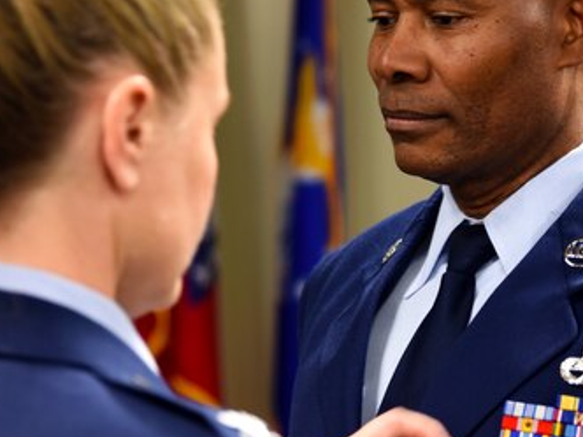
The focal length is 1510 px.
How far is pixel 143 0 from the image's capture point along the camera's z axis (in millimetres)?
978

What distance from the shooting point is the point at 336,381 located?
1690 mm

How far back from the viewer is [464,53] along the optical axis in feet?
5.52

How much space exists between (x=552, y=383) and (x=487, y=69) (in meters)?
0.37

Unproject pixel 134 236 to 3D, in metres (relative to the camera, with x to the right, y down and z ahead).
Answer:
(-0.10, 0.01, 1.00)

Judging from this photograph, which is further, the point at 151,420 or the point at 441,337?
the point at 441,337

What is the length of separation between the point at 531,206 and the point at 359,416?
296 millimetres

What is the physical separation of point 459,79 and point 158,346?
260cm

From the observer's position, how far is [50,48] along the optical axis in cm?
95

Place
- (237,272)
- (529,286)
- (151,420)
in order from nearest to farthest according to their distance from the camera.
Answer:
(151,420), (529,286), (237,272)

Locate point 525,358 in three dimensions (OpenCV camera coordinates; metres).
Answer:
(0.23, 0.14, 1.51)

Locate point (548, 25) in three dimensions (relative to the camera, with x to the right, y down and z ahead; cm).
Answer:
(29, -22, 170)

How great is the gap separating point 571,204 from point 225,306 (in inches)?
115

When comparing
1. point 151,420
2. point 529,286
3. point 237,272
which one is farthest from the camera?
point 237,272

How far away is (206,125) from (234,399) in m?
3.48

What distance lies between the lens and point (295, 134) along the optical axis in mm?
4114

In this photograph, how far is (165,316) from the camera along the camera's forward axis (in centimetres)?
418

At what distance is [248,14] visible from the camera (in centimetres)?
440

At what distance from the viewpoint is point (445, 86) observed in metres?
1.68

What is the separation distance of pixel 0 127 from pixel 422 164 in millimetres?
802

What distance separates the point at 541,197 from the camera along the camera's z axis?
1656mm

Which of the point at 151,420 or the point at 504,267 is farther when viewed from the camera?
the point at 504,267

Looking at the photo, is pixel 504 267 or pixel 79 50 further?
pixel 504 267
